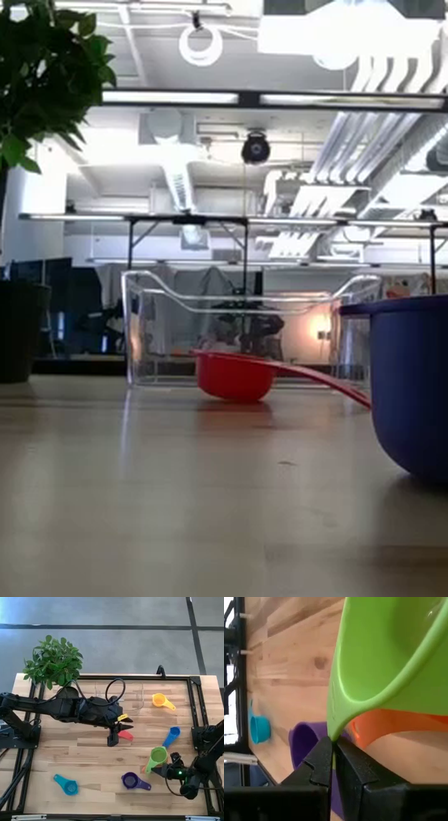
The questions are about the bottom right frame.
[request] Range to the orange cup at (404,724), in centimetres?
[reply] 15.8
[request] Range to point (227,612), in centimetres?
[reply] 60.1
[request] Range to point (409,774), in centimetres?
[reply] 16.9
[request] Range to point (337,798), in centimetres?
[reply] 17.9
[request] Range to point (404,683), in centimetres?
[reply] 6.4
